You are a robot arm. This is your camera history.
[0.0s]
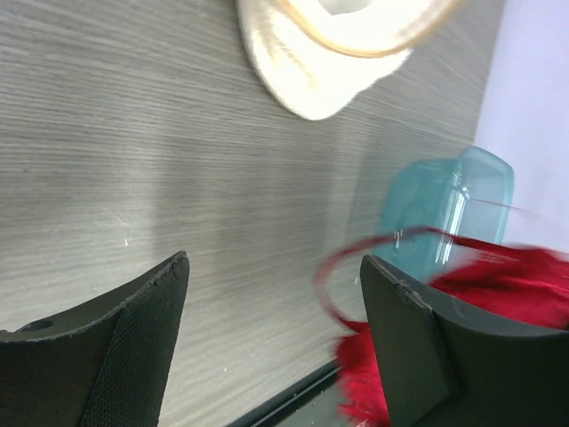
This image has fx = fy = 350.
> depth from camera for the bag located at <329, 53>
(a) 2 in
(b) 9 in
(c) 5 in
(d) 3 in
(b) 9 in
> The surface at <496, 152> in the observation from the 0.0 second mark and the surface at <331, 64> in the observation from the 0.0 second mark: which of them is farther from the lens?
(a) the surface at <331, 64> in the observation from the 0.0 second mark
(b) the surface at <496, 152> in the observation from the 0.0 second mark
(b) the surface at <496, 152> in the observation from the 0.0 second mark
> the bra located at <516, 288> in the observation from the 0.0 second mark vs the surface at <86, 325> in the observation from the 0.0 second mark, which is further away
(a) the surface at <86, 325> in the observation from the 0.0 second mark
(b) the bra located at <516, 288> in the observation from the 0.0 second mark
(b) the bra located at <516, 288> in the observation from the 0.0 second mark
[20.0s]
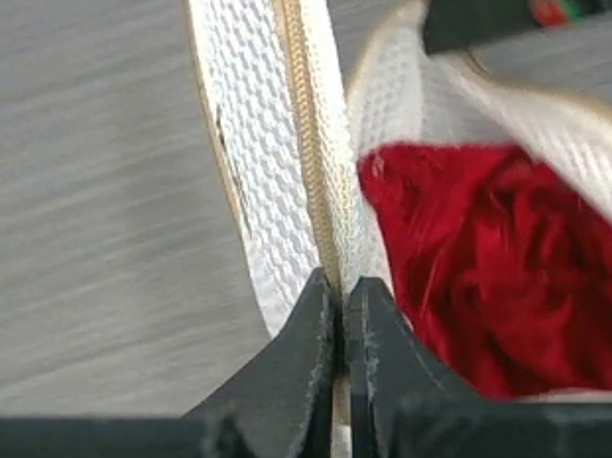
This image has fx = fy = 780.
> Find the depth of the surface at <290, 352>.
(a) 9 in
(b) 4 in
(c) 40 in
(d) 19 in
(b) 4 in
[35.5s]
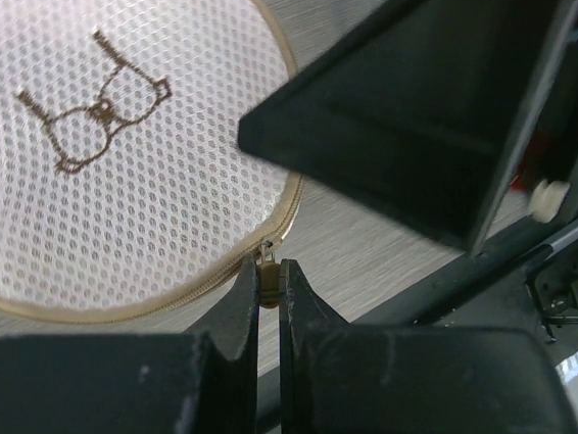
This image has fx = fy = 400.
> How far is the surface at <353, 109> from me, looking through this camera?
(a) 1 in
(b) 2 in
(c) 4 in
(c) 4 in
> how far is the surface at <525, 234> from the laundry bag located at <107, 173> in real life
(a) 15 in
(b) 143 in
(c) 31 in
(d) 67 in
(a) 15 in
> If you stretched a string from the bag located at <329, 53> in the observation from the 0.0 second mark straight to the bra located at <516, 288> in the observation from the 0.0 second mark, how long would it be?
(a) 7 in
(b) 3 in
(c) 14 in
(a) 7 in
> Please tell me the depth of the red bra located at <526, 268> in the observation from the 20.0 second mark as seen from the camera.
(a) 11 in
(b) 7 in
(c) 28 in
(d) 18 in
(a) 11 in
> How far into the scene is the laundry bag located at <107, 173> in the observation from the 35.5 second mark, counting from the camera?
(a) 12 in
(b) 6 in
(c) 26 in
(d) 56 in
(b) 6 in
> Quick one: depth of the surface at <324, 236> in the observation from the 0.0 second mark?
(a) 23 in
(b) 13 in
(b) 13 in
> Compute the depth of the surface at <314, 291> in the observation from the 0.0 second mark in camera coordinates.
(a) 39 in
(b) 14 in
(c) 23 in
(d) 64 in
(b) 14 in
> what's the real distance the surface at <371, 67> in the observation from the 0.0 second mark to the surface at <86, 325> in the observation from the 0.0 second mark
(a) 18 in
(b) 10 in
(b) 10 in
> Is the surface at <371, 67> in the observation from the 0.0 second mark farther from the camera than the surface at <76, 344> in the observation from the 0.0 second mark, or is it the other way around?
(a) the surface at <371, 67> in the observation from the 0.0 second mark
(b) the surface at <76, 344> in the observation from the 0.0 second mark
(a) the surface at <371, 67> in the observation from the 0.0 second mark
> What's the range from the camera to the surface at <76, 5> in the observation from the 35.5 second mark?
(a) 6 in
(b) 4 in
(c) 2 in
(a) 6 in
